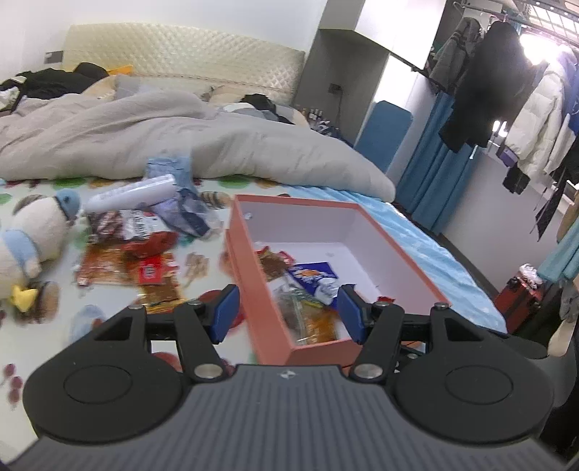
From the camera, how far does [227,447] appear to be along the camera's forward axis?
1.41 inches

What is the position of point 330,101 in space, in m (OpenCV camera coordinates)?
(0.340, -1.083, 2.116)

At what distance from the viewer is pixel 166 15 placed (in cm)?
129.4

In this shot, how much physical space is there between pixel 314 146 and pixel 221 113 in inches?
17.71

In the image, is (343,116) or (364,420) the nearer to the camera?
(364,420)

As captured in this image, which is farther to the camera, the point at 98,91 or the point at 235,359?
the point at 98,91

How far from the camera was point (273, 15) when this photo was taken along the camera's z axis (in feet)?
5.174

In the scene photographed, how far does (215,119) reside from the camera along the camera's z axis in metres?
0.978

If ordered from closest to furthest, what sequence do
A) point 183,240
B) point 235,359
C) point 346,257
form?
point 235,359 < point 183,240 < point 346,257

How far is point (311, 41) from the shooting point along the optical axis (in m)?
1.804

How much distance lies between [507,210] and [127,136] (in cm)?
245.1

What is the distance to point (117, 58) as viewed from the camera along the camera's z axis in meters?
1.263

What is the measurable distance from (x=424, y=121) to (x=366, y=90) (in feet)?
2.298

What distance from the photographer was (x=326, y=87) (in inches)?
80.24

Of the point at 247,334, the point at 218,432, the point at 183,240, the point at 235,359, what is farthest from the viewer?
the point at 183,240

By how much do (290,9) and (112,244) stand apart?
82.45 inches

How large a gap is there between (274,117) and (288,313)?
120.8 centimetres

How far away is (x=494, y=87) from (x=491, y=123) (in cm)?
21.6

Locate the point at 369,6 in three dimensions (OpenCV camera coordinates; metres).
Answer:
(0.521, -1.464, 1.278)

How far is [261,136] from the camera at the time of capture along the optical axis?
2.784 ft

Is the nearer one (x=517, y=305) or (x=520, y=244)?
(x=517, y=305)

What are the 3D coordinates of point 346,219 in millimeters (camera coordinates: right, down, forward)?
(137, -22, 654)

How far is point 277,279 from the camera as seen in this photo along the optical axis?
519 mm
